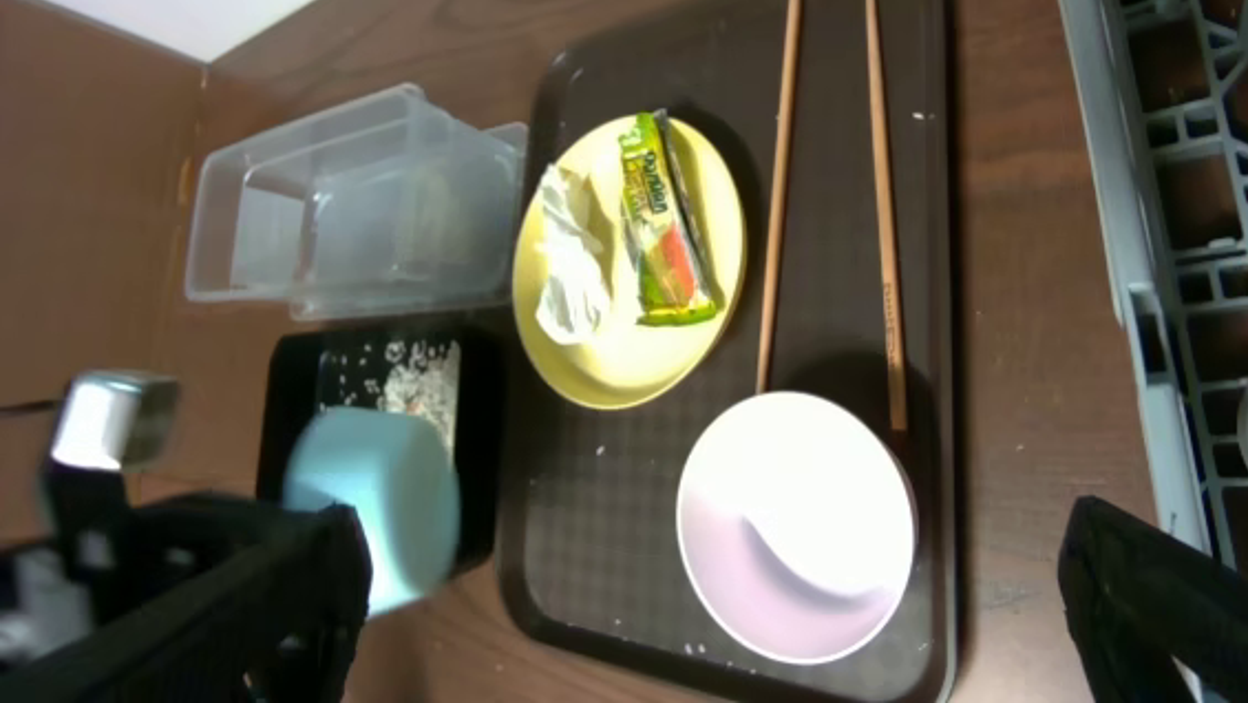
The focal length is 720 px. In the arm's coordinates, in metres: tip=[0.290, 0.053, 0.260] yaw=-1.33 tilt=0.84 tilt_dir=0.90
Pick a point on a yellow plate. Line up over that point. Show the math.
Yellow plate: at (610, 372)
Spot straight below the gripper: (1048, 489)
Error right in the image ~ -0.249 m
Error up in the image ~ 0.064 m
Image right, in the arm's axes = (cos(yaw), sin(yaw)) = (cos(-1.33), sin(-1.33)) = (0.238, -0.971)
Image up, in the arm's axes = (-sin(yaw), cos(yaw)) = (0.971, 0.238)
Move = error right * image right + error up * image up = -0.249 * (0.238, -0.971) + 0.064 * (0.971, 0.238) = (0.003, 0.257) m
Target = tip + move = (0.290, 0.053) + (0.003, 0.257) = (0.293, 0.310) m
Length of the move = sqrt(0.003**2 + 0.257**2) = 0.257 m
Lined up before moving (within 0.02 m)? 0.257 >= 0.02, so no
